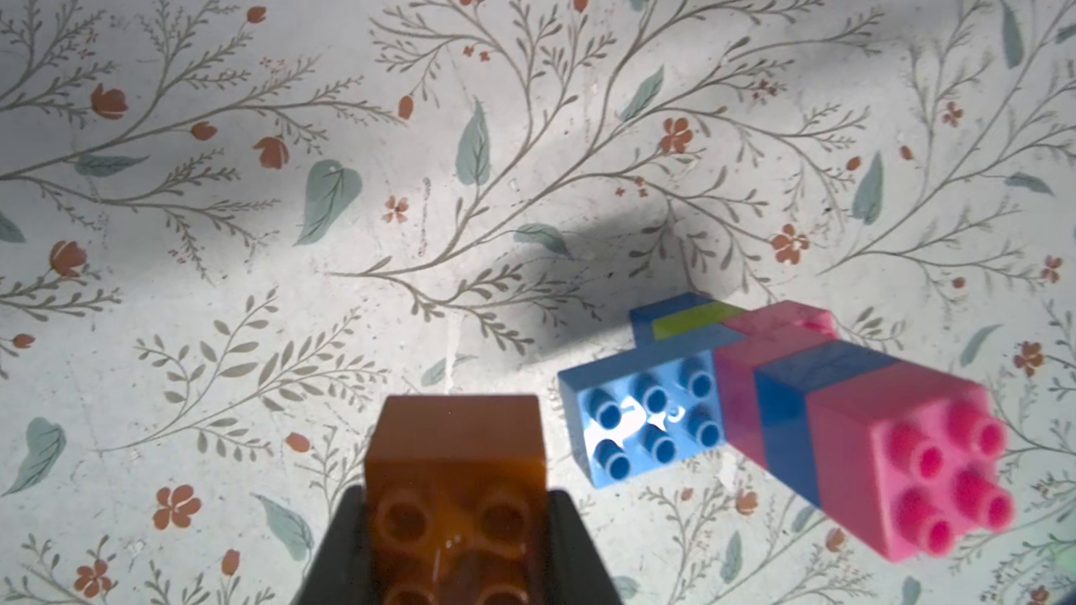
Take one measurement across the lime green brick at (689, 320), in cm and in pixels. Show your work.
Real span ≈ 3.2 cm
Edges: (654, 332), (734, 306)
Span in the image = sqrt((734 - 654)^2 + (332 - 306)^2) = 84 px
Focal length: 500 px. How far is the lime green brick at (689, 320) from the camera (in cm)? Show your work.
Distance from the camera = focal length * real span / span in the image = 500 * 3.2 / 84 = 19.0 cm
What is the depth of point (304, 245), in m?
0.192
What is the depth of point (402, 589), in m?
0.080
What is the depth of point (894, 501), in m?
0.111
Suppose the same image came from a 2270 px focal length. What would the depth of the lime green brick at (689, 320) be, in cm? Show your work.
Distance from the camera = focal length * real span / span in the image = 2270 * 3.2 / 84 = 86.5 cm
